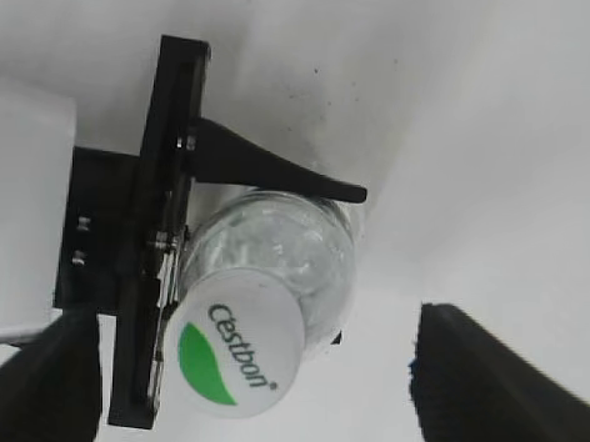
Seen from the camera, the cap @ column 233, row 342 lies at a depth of 13.6 centimetres.
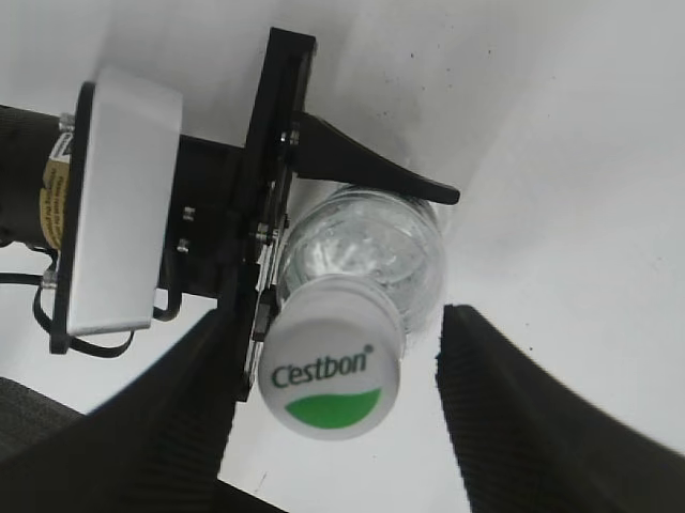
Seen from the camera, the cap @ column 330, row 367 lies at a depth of 11.5 centimetres.
